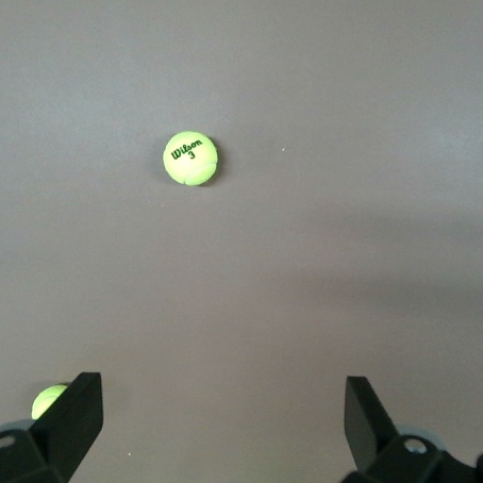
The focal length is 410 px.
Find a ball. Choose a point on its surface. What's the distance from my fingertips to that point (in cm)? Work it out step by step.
Where the fingertips would meet: at (224, 399), depth ≈ 16.4 cm
Ball: at (190, 157), depth ≈ 50.7 cm
Forward = object depth - fingertip depth = 50.7 - 16.4 = 34.3 cm
Right of the fingertips ≈ -6.2 cm
Down from the fingertips ≈ -16.8 cm
Distance = √(forward² + right² + down²) = √(34.3² + (-6.2)² + (-16.8)²) = 38.7 cm
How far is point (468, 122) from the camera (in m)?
0.549
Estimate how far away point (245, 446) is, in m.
0.650
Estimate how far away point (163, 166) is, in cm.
57.1
